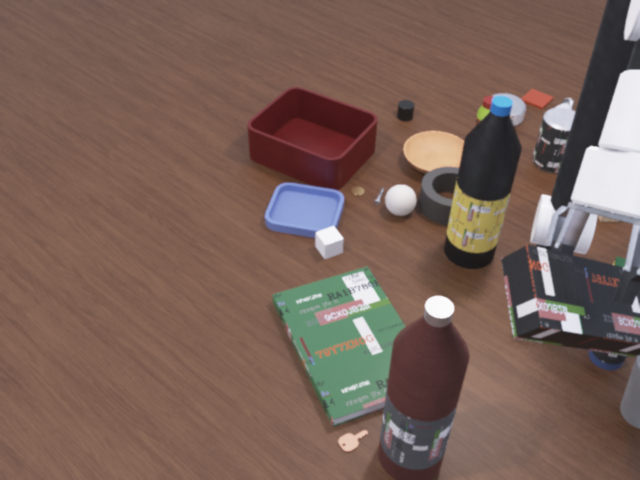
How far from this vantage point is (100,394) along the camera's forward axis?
105.4 centimetres

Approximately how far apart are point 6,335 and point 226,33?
99.2cm

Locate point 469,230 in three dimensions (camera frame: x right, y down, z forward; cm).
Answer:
(24.5, -1.6, 118.6)

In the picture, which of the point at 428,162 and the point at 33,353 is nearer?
the point at 33,353

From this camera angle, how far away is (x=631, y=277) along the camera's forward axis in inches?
27.15

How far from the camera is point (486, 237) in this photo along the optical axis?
3.915 ft

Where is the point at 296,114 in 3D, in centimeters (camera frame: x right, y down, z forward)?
(-5.0, -26.9, 154.7)

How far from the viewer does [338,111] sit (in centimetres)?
148.2

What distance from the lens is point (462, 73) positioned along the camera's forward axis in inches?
66.81

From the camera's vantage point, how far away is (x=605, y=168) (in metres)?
0.720

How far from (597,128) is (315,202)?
1.800ft

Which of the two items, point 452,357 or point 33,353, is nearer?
point 452,357

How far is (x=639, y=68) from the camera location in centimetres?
70.2

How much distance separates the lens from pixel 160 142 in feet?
4.888

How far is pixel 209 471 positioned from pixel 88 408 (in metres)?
0.207

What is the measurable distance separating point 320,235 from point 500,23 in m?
0.957

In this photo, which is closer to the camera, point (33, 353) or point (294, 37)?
point (33, 353)
